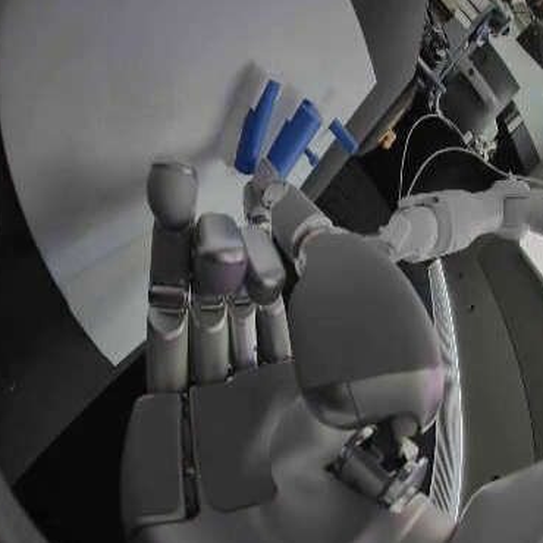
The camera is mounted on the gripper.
Along the viewing direction, how far away is point (121, 338) in cm? Answer in a sentence.
=> It's 20.6 cm away.
At what distance from the camera does point (143, 232) appear in cm? Answer in a sentence.
=> It's roughly 12.6 cm from the lens.
I'd like to know which is nearer the camera: point (386, 55) or point (336, 28). Answer in a sentence.
=> Point (336, 28) sits closer.
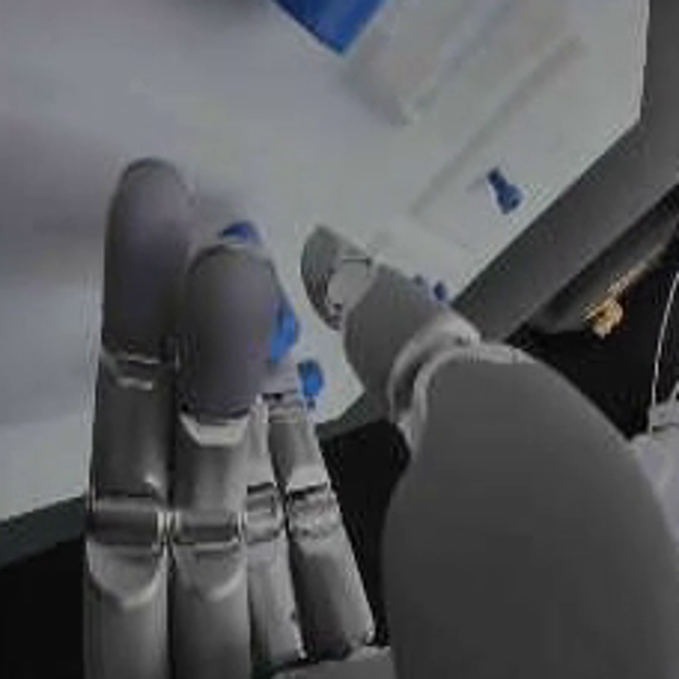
Along the viewing direction, how far away is point (263, 78) in cm? Answer in a sentence.
=> It's 11.5 cm away.
At what distance from the camera does point (373, 69) appear in cm? Answer in a sentence.
=> It's roughly 13.2 cm from the lens.
I'd like to know which is nearer the camera: point (588, 75) or point (111, 180). Answer in a sentence.
=> Point (111, 180) sits closer.
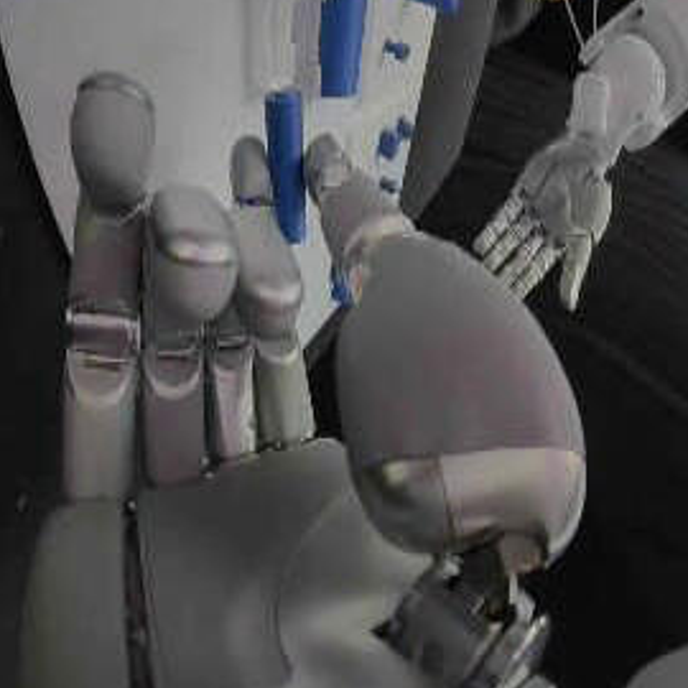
Along the viewing direction, how far away is point (47, 332) in cm? Answer in a sentence.
=> It's 12.3 cm away.
At what distance from the camera does point (329, 31) appear in cm? Answer in a sentence.
=> It's roughly 15.1 cm from the lens.
I'd like to know which is nearer the camera: point (452, 44) or point (612, 253). Answer in a sentence.
=> Point (452, 44) sits closer.
